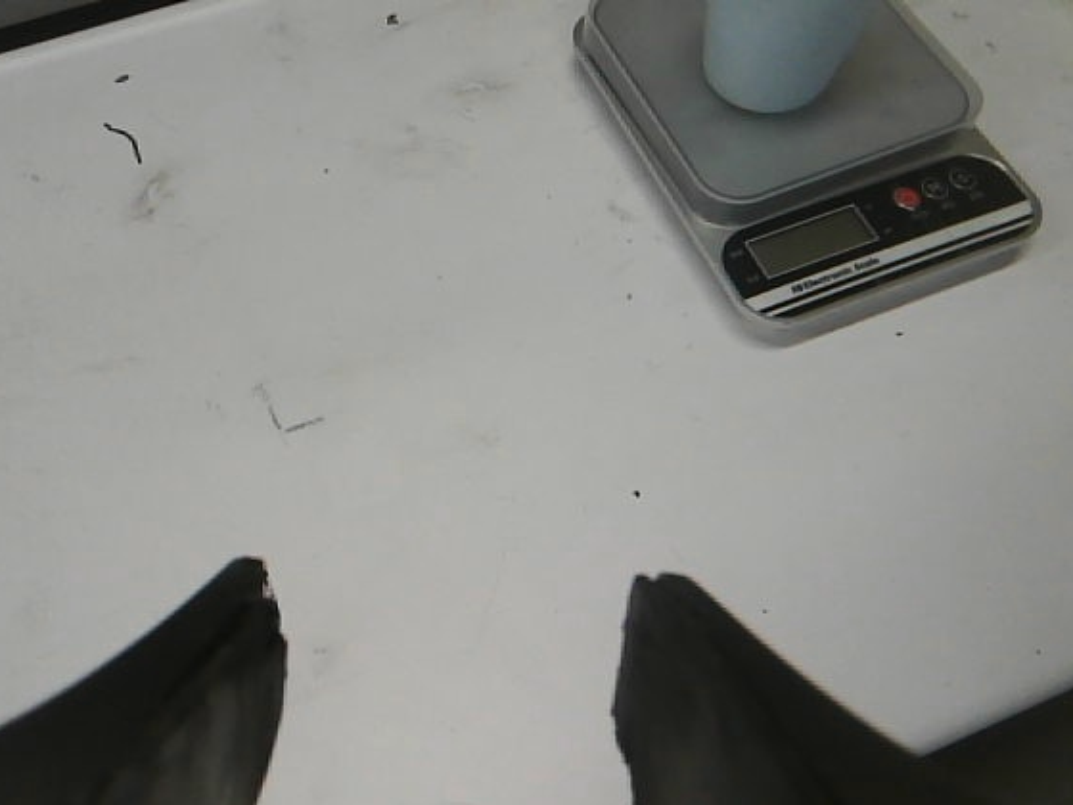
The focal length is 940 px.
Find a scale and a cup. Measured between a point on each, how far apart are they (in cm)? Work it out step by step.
Scale: pixel (830, 211), depth: about 41.4 cm
Cup: pixel (775, 52), depth: about 38.6 cm
Gap across the image: about 6.8 cm
Depth gap = 41.4 - 38.6 = 2.8 cm
Distance = sqrt(gap across the image^2 + depth gap^2) = sqrt(6.8^2 + 2.8^2) = 7.4 cm
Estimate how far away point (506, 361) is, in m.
0.41
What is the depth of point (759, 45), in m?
0.39
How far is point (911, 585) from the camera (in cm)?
35.9
